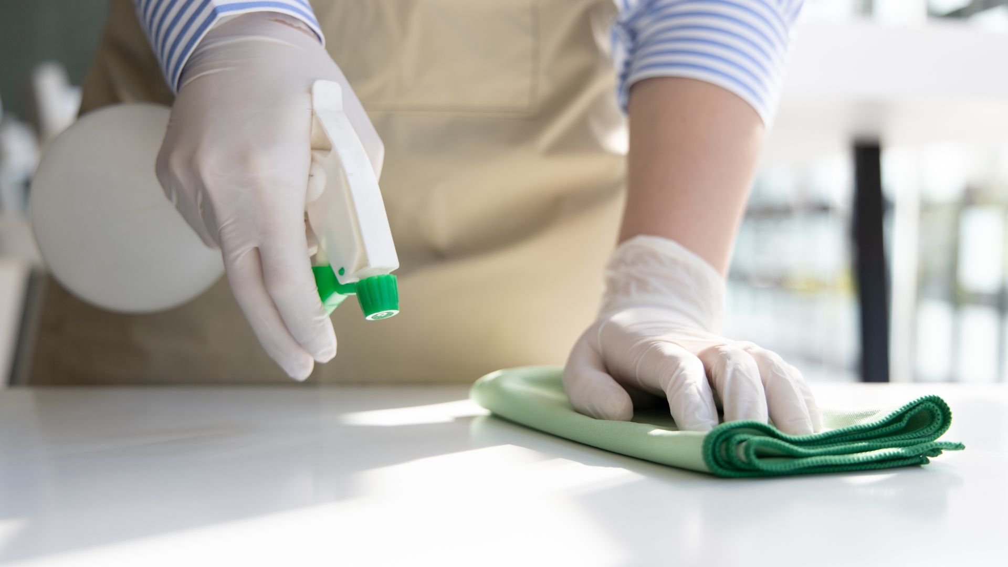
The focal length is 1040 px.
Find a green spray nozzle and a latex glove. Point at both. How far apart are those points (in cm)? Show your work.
Green spray nozzle: at (364, 290), depth ≈ 46.6 cm
Latex glove: at (257, 172), depth ≈ 49.9 cm
Gap across the image ≈ 7.9 cm
Depth gap = 49.9 - 46.6 = 3.3 cm
Total distance = sqrt(gap across the image^2 + depth gap^2) = sqrt(7.9^2 + 3.3^2) = 8.6 cm
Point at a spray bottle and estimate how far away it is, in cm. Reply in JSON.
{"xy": [157, 244], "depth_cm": 57.3}
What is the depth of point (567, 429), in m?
0.497
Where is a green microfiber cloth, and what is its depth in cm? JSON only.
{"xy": [728, 439], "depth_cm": 42.1}
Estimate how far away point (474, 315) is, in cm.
74.2
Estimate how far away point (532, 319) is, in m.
0.751
